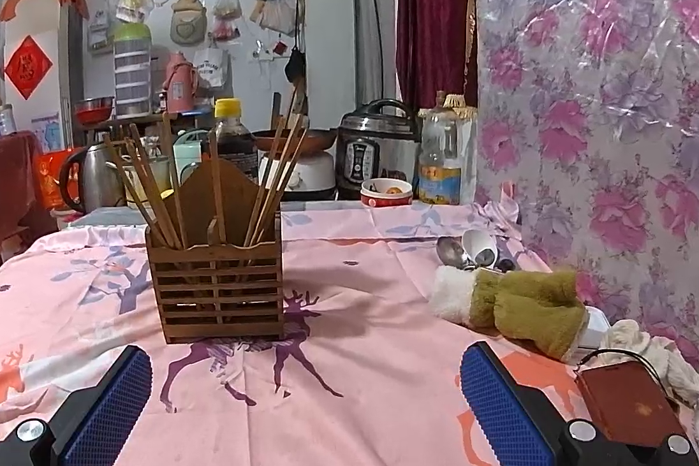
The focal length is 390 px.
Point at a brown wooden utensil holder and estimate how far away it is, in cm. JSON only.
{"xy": [215, 291], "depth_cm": 41.3}
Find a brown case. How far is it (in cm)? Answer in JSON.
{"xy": [605, 392], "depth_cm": 25.4}
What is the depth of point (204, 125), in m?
2.36
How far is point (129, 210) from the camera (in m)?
0.99
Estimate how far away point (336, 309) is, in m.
0.48
